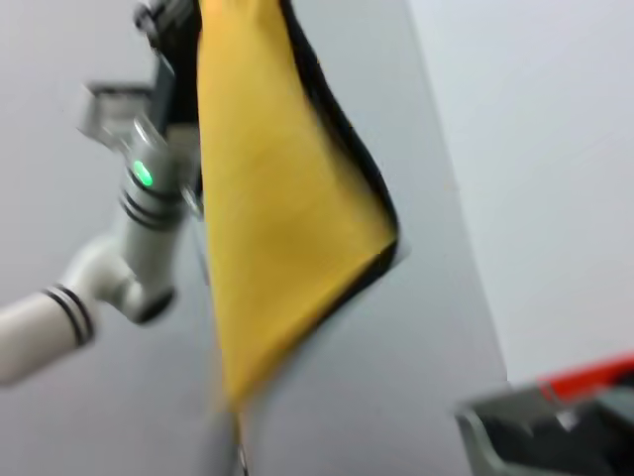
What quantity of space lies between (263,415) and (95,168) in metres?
0.375

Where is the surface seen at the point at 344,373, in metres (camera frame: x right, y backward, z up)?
(0.027, -0.809, -0.180)

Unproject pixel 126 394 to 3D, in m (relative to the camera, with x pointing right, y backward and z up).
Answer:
(-0.237, -0.726, -0.185)

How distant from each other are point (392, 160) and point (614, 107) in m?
0.328

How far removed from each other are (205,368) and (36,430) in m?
0.200

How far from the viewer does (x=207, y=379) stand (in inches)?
29.79

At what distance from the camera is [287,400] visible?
2.567 ft

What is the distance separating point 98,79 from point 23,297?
28.5cm

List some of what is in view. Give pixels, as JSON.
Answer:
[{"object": "towel", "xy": [272, 213]}]

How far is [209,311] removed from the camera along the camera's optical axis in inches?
30.38

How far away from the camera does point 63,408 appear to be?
70.4 centimetres

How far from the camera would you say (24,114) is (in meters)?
0.736

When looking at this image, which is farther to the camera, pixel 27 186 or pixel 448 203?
pixel 448 203

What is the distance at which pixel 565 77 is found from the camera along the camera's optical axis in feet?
2.200

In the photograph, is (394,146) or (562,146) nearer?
(562,146)

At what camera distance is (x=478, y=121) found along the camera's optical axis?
81.9 centimetres

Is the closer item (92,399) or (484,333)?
(92,399)

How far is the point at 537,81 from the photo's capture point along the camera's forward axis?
2.327 ft
